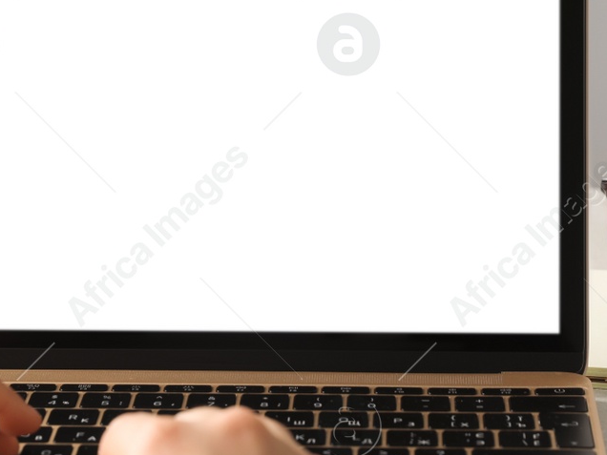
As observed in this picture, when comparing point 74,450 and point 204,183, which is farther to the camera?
point 204,183

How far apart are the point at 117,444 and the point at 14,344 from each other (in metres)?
0.18

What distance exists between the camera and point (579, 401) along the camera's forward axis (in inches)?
24.1

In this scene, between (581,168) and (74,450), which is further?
(581,168)

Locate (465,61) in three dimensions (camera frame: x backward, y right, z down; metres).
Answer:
(-0.66, 0.08, -0.08)

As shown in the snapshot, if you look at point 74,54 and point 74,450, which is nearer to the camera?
point 74,450

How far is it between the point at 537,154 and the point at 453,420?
0.48ft

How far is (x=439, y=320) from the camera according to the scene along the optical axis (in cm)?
64

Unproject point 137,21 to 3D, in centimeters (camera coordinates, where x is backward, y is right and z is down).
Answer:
(-66, -8, -10)

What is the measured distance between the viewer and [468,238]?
650 mm

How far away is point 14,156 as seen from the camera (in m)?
0.65

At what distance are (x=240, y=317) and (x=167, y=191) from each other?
7cm

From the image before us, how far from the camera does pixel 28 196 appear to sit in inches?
25.7

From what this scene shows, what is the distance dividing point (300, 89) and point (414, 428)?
0.18m

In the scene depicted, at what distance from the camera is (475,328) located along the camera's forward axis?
64 cm

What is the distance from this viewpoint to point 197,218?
2.15 feet

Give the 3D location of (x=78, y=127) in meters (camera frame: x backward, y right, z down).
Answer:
(-0.65, -0.11, -0.05)

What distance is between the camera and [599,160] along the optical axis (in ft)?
7.73

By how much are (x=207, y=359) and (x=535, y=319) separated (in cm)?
16

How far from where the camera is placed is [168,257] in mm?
650

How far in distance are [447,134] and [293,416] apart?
0.16m
